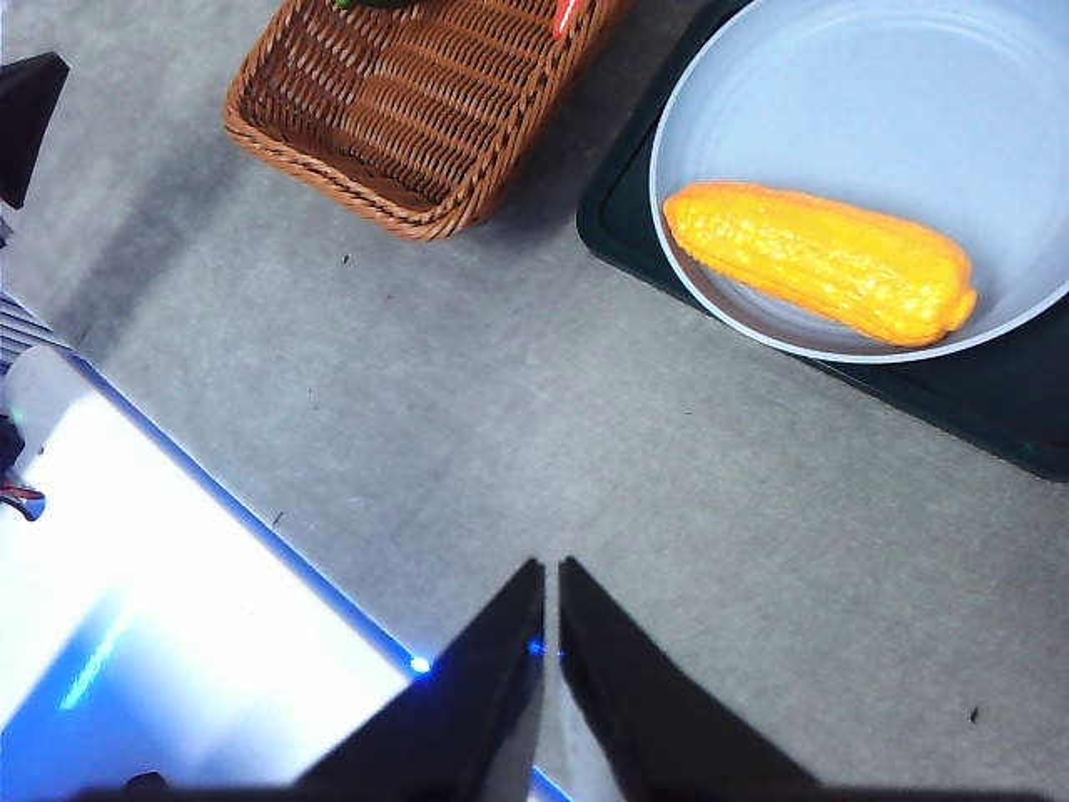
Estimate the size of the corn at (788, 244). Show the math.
Actual size ~ 13.8 cm
Edge pixels: (665, 203), (974, 306)
Apparent size = sqrt((974 - 665)**2 + (306 - 203)**2) = 326 px
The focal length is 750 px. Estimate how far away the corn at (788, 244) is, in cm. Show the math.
Distance = focal length * actual size / apparent size = 750 * 13.8 / 326 = 31.7 cm
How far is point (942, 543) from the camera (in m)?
0.30
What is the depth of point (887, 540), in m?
0.31
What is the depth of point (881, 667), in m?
0.30
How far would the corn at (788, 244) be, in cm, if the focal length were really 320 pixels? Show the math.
Distance = focal length * actual size / apparent size = 320 * 13.8 / 326 = 13.5 cm
